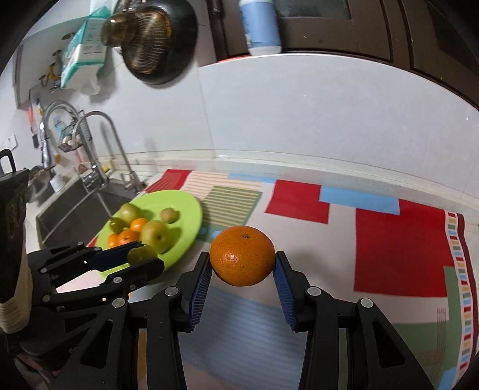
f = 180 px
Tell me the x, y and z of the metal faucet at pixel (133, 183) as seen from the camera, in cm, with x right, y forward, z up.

(-29.2, 43.6, 6.2)

